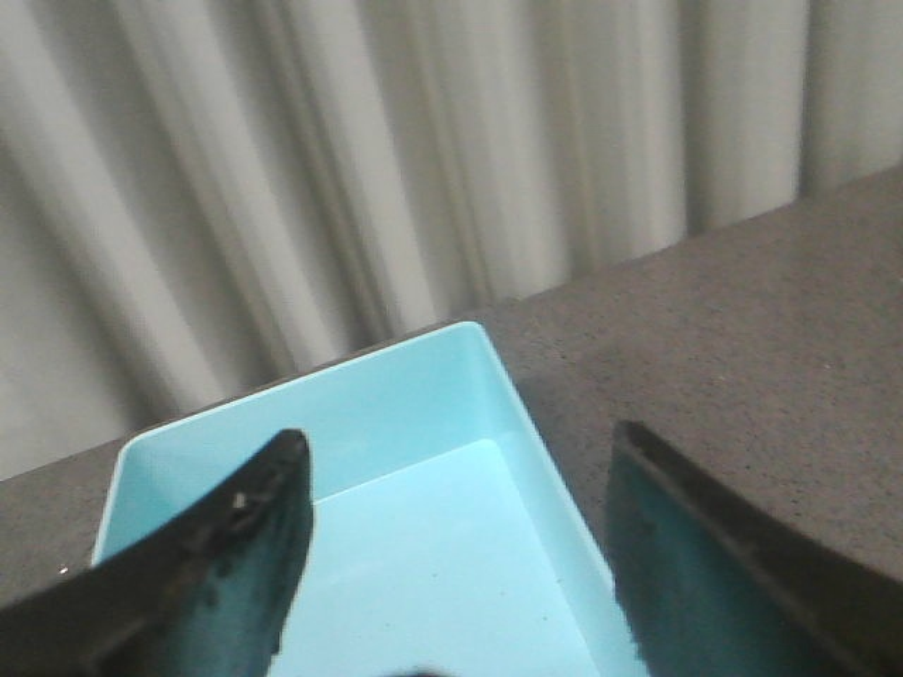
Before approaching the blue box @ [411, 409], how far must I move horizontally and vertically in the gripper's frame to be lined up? 2.4 centimetres left and 16.3 centimetres down
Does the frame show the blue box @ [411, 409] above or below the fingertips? above
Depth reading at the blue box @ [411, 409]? about 48.4 centimetres
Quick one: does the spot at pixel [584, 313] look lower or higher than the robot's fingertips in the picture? higher
